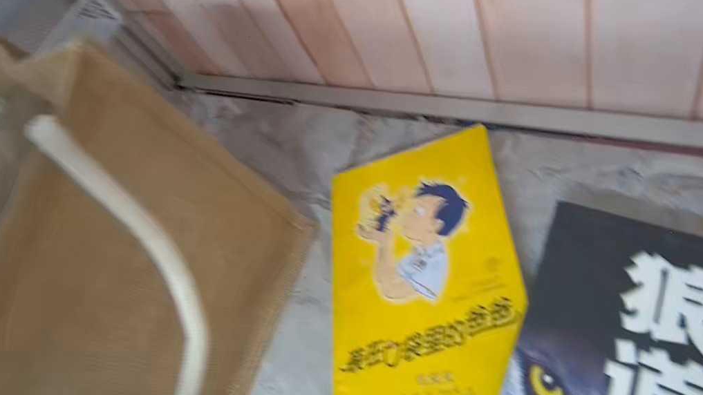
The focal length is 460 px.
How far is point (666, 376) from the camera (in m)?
0.261
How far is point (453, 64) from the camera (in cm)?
43.2
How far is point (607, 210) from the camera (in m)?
0.327
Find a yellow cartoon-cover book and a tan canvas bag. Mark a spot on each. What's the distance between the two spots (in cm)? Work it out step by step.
Yellow cartoon-cover book: pixel (425, 267), depth ≈ 35.5 cm
Tan canvas bag: pixel (52, 291), depth ≈ 23.4 cm
Gap across the image ≈ 20.9 cm
Depth gap = 35.5 - 23.4 = 12.1 cm
Straight-line distance = sqrt(gap across the image^2 + depth gap^2) = sqrt(20.9^2 + 12.1^2) = 24.1 cm
